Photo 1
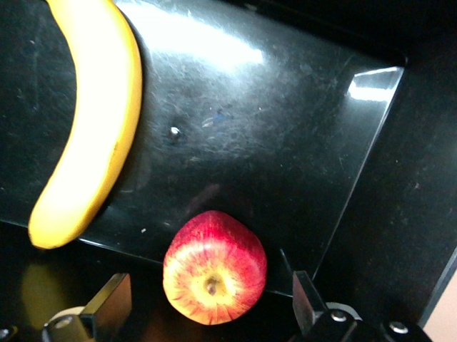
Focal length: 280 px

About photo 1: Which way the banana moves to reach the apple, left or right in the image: right.
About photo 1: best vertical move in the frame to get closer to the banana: up
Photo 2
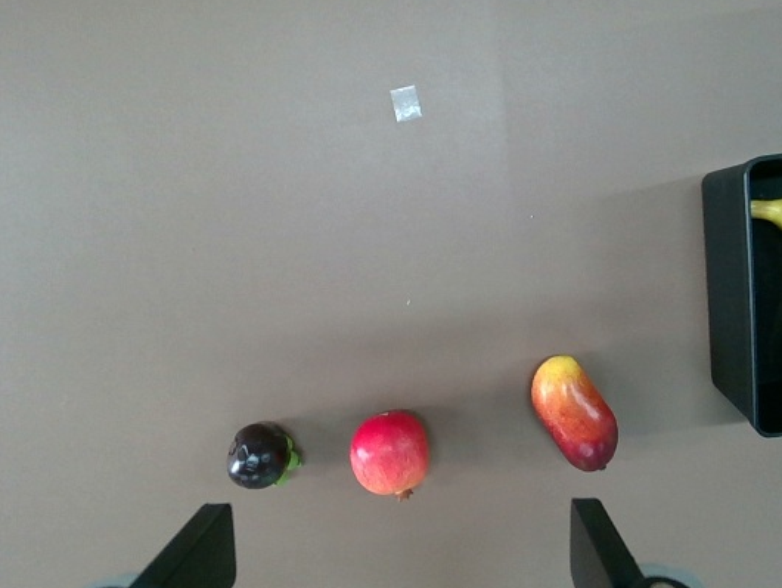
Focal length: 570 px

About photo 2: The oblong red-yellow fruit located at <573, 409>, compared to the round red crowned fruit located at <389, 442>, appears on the right side in the image.
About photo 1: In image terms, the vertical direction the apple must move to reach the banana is up.
